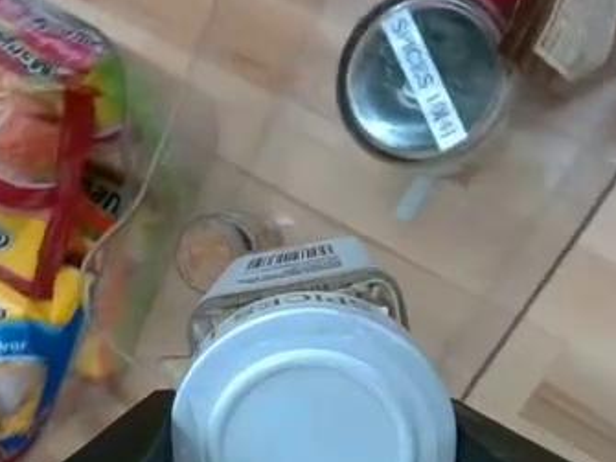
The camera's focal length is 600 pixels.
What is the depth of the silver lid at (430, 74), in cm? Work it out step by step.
Physical size: about 5.2 cm
Edge pixels: (337, 93), (503, 61)
Apparent size = sqrt((503 - 337)^2 + (93 - 61)^2) = 169 px
Distance = focal length * physical size / apparent size = 600 * 5.2 / 169 = 18.5 cm
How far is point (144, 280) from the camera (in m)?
0.365
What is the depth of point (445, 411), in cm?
8.9
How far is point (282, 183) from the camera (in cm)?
33.2
